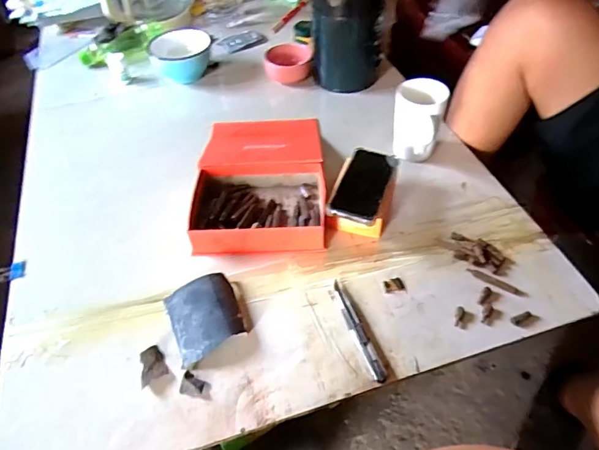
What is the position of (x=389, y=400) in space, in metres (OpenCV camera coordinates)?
(0.193, 0.374, 0.999)

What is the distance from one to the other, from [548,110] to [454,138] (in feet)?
0.519

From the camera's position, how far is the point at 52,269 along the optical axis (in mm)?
713

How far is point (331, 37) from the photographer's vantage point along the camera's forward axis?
93.4 cm

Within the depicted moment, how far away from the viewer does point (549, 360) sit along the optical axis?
1.036 m

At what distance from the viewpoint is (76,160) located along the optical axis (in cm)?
89.4

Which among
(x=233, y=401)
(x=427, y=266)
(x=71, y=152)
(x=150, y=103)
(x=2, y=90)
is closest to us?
(x=233, y=401)

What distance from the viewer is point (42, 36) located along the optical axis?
3.997 ft

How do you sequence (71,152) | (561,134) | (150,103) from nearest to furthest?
1. (561,134)
2. (71,152)
3. (150,103)

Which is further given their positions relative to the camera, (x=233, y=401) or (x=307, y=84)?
(x=307, y=84)

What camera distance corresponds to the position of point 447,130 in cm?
88.3

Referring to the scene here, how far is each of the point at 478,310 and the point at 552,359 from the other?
54.1 centimetres

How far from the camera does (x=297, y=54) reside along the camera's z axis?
103.9 centimetres

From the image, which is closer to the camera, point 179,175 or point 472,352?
point 472,352

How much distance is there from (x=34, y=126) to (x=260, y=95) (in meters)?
0.466

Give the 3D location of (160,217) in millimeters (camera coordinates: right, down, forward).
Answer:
(-255, -14, 860)

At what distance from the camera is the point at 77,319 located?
0.647 metres

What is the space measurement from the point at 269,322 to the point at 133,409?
0.197m

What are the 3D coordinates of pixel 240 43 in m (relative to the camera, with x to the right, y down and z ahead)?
(-0.144, -0.442, 1.138)

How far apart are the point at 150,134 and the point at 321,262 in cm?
50.3

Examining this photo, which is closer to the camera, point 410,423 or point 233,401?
point 233,401

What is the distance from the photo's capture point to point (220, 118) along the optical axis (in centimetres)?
102.1

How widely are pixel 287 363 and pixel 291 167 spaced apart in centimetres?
32.3
